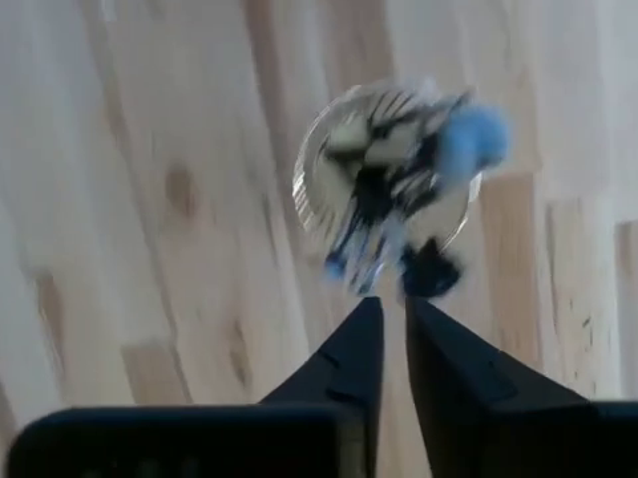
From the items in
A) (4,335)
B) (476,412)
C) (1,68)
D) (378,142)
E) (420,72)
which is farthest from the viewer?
(4,335)

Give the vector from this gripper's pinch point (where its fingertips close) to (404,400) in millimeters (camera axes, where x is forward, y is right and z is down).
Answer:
(200, 42, 97)

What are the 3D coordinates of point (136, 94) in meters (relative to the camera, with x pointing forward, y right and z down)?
(0.293, -0.118, -0.094)

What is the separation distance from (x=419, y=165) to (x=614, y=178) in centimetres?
18.8

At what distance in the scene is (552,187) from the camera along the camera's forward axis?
10.89 inches

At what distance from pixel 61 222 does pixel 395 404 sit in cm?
26.5

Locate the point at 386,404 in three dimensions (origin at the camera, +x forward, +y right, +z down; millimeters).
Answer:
(309, 49, 120)

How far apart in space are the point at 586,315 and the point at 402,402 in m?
0.14

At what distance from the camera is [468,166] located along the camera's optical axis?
0.17 meters

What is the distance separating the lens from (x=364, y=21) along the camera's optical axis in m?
0.27

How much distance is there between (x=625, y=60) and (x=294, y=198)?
0.23 metres

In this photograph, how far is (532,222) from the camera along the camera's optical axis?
0.28 m

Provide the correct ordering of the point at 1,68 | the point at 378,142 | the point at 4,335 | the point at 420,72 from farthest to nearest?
the point at 4,335 → the point at 1,68 → the point at 420,72 → the point at 378,142

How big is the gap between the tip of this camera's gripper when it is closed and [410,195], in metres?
0.08

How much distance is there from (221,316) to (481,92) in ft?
0.76

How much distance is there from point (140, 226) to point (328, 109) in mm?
150

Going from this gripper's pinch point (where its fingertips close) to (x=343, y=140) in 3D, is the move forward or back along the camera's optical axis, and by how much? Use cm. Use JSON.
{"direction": "forward", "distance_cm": 7.5}

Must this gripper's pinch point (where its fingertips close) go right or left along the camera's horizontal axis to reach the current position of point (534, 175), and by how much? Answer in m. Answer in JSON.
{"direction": "right", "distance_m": 0.124}

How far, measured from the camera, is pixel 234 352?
31.3 centimetres

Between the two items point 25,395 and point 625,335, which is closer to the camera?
point 625,335

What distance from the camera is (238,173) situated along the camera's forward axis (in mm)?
294

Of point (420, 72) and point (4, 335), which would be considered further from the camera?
point (4, 335)

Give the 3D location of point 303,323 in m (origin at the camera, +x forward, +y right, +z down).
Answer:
(0.306, -0.010, 0.059)

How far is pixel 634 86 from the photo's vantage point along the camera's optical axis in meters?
0.26

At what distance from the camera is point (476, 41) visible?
26.8cm

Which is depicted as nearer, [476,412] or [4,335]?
[476,412]

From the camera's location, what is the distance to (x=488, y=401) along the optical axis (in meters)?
0.06
